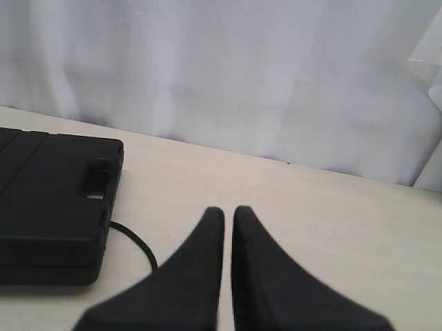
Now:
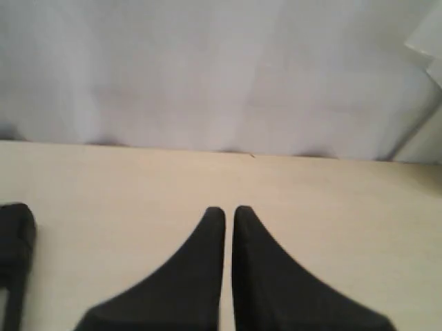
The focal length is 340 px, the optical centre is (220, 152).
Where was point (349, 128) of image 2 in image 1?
[372, 147]
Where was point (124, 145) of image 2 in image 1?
[185, 142]
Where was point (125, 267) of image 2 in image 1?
[182, 198]
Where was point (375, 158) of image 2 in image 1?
[397, 182]
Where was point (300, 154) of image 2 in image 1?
[331, 170]
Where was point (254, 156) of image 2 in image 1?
[290, 163]
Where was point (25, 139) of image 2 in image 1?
[113, 127]
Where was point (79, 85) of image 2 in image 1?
[167, 83]
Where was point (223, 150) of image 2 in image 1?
[264, 157]
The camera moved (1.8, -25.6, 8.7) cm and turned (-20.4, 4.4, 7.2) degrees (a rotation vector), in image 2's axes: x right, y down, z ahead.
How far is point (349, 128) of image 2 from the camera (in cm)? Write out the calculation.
Same point in image 1: (372, 147)
Lens distortion: small
Corrected for the turn = (372, 147) rotated by (20.4, -4.4, -7.2) degrees = (343, 3)
Parallax in y = 3 − 128 = -125 px
Pixels from centre = 3 − 152 = -149 px
Depth = (focal length × move down − pixels from centre × move ahead) ÷ parallax = (340 × (-25.6) − (-149) × 8.7) ÷ (-125) = (-8704 − (-1296.3)) ÷ (-125) = -7407.7 ÷ (-125) = 59.3 cm
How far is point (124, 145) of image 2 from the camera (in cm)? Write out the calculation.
Same point in image 1: (185, 142)
Lens distortion: small
Corrected for the turn = (185, 142) rotated by (20.4, -4.4, -7.2) degrees = (145, 20)
Parallax in y = 20 − 145 = -125 px
Pixels from centre = 20 − 152 = -132 px
Depth = (focal length × move down − pixels from centre × move ahead) ÷ parallax = (340 × (-25.6) − (-132) × 8.7) ÷ (-125) = (-8704 − (-1148.4)) ÷ (-125) = -7555.6 ÷ (-125) = 60.4 cm
